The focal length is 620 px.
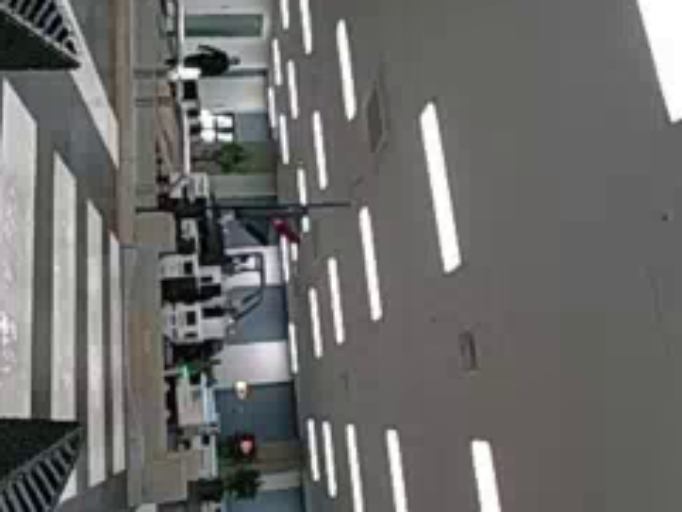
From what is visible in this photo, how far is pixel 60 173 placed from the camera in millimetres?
4114

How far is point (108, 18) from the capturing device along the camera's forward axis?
6.379 metres

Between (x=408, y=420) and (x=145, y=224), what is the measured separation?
3468mm

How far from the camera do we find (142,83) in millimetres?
7067

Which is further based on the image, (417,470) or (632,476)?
(417,470)

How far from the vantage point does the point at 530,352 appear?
11.207 ft

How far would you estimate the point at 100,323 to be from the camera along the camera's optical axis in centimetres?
516.7

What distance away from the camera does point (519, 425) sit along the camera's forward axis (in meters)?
3.605

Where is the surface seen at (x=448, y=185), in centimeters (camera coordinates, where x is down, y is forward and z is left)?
(-50.9, 444.1, -76.0)

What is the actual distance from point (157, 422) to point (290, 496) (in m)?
6.484

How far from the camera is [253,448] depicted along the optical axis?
42.466 ft

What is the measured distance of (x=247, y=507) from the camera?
41.972 ft

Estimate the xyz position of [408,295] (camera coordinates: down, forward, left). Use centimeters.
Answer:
(35.2, 555.7, -59.5)

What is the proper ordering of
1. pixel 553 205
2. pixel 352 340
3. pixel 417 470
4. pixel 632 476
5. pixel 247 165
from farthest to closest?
1. pixel 247 165
2. pixel 352 340
3. pixel 417 470
4. pixel 553 205
5. pixel 632 476

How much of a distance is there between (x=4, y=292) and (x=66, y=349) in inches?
46.92

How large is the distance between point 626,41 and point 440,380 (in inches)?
121.99

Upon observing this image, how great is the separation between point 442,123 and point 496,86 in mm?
908

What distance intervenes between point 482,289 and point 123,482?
3.909m

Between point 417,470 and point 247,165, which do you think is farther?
point 247,165

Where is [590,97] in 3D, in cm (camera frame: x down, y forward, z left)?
(-69.3, 271.1, -108.0)

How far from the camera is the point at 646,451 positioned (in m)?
2.525

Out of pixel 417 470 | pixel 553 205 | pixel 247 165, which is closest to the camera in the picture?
pixel 553 205

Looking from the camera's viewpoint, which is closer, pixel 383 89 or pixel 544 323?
pixel 544 323
